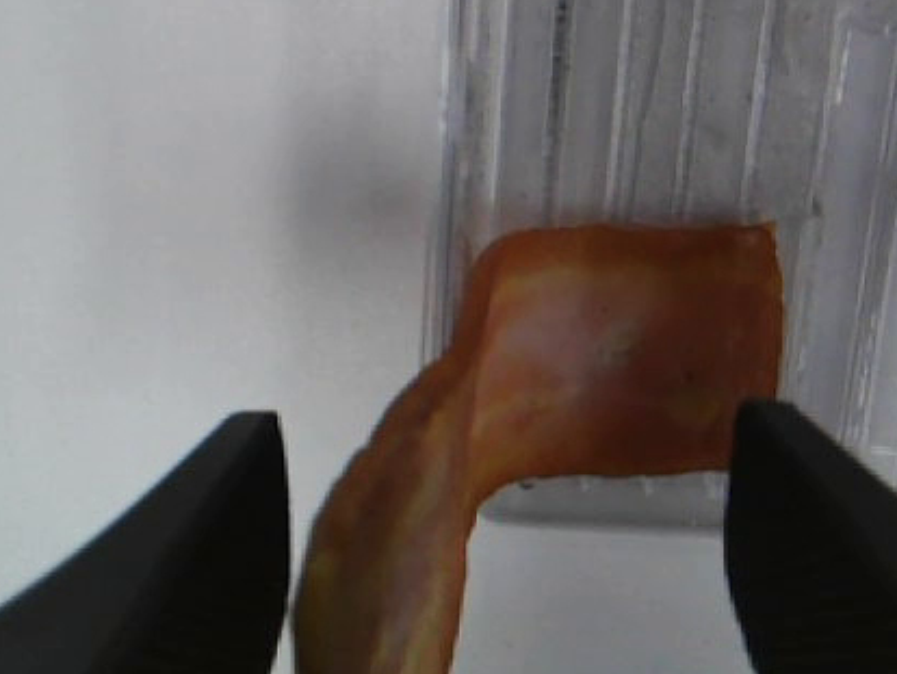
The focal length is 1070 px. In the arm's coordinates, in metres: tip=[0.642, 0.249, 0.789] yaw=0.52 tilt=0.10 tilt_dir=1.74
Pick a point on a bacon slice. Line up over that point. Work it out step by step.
Bacon slice: pixel (605, 356)
Where the gripper would land: (487, 326)
Error right in the image ~ 0.020 m
Error up in the image ~ -0.008 m
Image right, in the arm's axes = (cos(yaw), sin(yaw)) = (cos(0.52), sin(0.52)) = (0.868, 0.497)
Image up, in the arm's axes = (-sin(yaw), cos(yaw)) = (-0.497, 0.868)
Move = error right * image right + error up * image up = 0.020 * (0.868, 0.497) + (-0.008) * (-0.497, 0.868) = (0.021, 0.003) m
Goal = tip + move = (0.642, 0.249) + (0.021, 0.003) = (0.663, 0.252) m
Distance to move = sqrt(0.021**2 + 0.003**2) = 0.021 m
Lined up before the move (within 0.02 m)? 0.021 >= 0.02, so no
